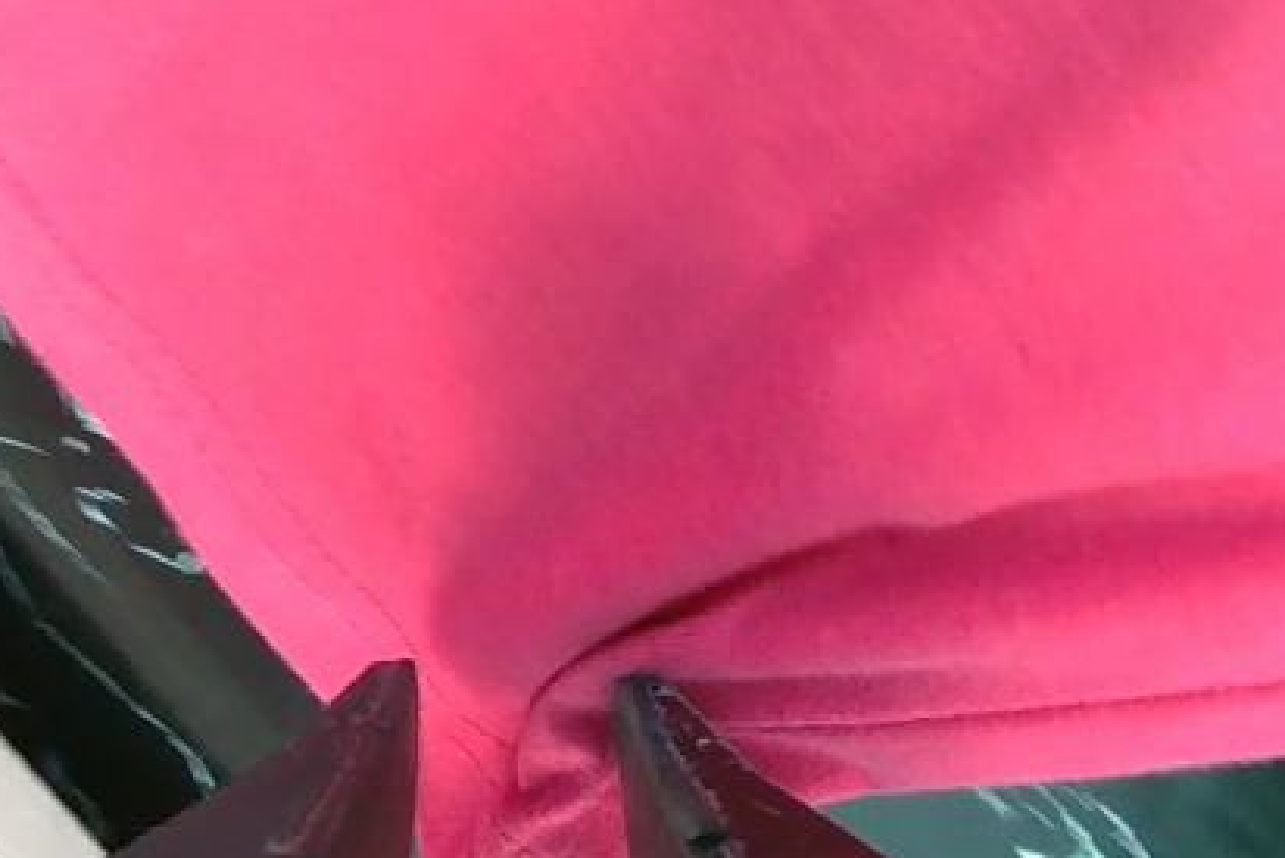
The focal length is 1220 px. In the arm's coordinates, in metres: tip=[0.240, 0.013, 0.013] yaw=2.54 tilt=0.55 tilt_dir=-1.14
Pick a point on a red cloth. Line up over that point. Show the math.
Red cloth: at (893, 269)
Where the gripper would land: (519, 705)
Error right in the image ≈ 0.034 m
Error up in the image ≈ 0.061 m
Image right, in the arm's axes = (cos(yaw), sin(yaw)) = (cos(2.54), sin(2.54)) = (-0.824, 0.566)
Image up, in the arm's axes = (-sin(yaw), cos(yaw)) = (-0.566, -0.824)
Move = error right × image right + error up × image up = 0.034 × (-0.824, 0.566) + 0.061 × (-0.566, -0.824) = (-0.063, -0.031) m
Target = tip + move = (0.240, 0.013) + (-0.063, -0.031) = (0.177, -0.018) m
Distance to move = √((-0.063)² + (-0.031)²) = 0.070 m
Lined up before the move (within 0.02 m)? 0.070 ≥ 0.02, so no
